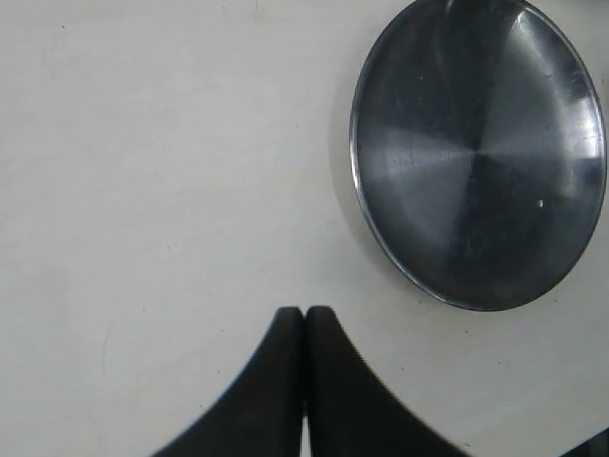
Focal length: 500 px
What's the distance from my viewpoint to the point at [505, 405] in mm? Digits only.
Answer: 337
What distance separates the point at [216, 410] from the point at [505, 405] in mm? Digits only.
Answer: 311
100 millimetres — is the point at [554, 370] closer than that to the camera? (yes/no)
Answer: no
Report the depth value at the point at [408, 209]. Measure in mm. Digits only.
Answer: 303
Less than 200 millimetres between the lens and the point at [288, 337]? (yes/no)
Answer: yes
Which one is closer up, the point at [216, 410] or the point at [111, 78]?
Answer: point at [216, 410]
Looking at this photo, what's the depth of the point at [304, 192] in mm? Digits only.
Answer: 280
